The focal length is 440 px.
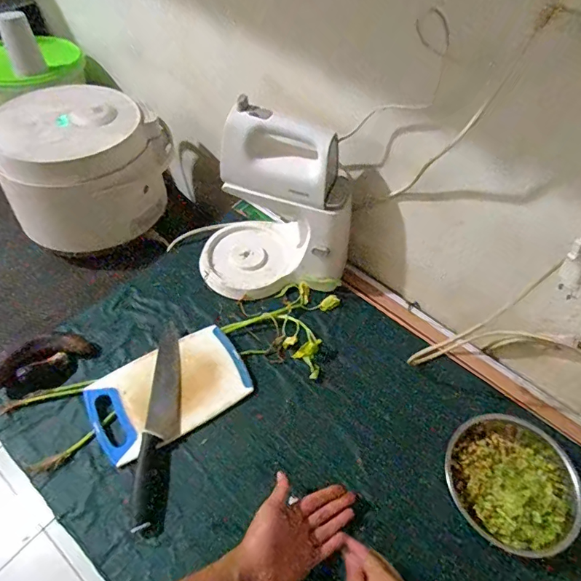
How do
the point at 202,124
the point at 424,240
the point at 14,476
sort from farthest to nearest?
the point at 14,476 > the point at 202,124 > the point at 424,240

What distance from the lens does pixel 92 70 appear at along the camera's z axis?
3.419 ft

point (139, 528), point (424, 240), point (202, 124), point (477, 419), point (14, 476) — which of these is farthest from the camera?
point (14, 476)

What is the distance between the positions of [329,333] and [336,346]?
28mm

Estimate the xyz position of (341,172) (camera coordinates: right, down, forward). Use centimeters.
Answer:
(8.9, -20.3, 76.2)

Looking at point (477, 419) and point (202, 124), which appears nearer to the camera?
point (477, 419)

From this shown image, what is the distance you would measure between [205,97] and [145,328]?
598 millimetres

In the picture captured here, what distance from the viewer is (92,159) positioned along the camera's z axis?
79.0 centimetres

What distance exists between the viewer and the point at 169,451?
25.88 inches

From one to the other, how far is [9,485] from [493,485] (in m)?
1.490

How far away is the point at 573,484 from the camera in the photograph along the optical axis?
0.600 meters

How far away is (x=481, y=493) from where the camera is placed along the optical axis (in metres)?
0.615

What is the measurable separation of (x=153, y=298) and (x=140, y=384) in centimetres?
18.5

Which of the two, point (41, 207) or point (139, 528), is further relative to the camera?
point (41, 207)

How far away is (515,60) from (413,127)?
0.148 m

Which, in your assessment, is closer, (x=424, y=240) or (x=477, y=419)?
(x=477, y=419)

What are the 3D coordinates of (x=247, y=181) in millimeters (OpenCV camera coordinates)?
(-72, -182, 736)

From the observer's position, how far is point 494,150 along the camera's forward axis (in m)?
0.616

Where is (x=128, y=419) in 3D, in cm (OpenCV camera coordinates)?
(-24.5, 19.4, 66.7)

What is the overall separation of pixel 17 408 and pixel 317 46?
75.1 centimetres

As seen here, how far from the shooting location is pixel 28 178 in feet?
2.462

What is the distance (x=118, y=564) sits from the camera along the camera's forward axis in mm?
575

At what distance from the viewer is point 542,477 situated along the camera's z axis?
62.3cm
